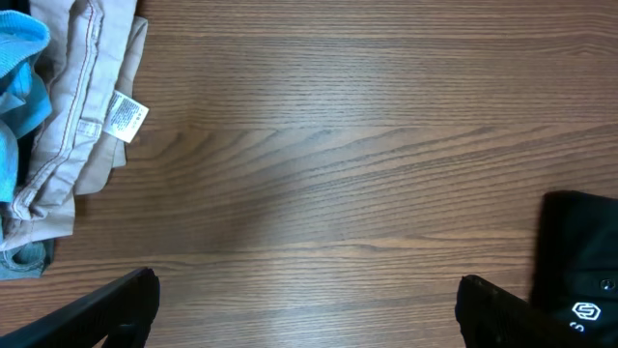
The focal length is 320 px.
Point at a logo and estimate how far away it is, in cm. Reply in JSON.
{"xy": [586, 310], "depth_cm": 33.6}
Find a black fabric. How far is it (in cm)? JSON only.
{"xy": [575, 274], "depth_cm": 33.6}
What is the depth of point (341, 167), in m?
0.330
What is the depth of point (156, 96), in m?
0.295
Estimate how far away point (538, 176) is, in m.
0.366
